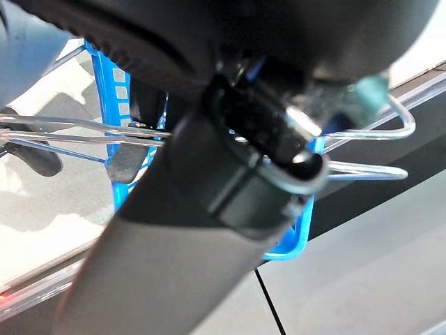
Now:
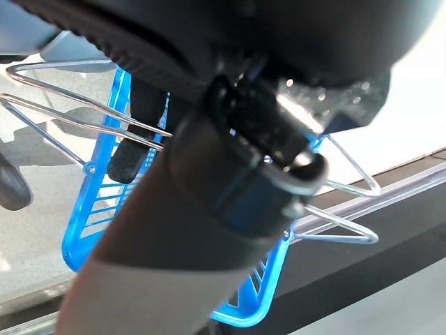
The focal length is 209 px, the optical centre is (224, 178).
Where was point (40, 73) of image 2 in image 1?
hidden
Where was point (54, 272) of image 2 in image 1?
[100, 220]
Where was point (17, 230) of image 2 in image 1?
[62, 191]
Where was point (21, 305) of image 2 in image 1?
[80, 249]
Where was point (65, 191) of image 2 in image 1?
[91, 153]
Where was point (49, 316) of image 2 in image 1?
hidden
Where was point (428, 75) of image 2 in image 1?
out of view
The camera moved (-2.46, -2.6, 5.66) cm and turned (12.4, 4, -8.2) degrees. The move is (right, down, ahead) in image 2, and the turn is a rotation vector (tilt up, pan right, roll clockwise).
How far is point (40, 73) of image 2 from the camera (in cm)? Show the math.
In image 1: hidden, so can't triangulate
Depth by eye ≈ 35.3 cm
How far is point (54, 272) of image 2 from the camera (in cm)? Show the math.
In image 1: (100, 220)
Lens distortion: small
Corrected for the turn = (100, 220) rotated by (-12.4, -4, 8.2) degrees = (62, 251)
Disparity in y = 251 − 272 = -21 px
Pixels from centre = 251 − 178 = 73 px
Depth = (focal length × move down − pixels from centre × move ahead) ÷ disparity = (209 × (-2.6) − 73 × 5.66) ÷ (-21) = (-543.4 − 413.18) ÷ (-21) = -956.58 ÷ (-21) = 45.6 cm
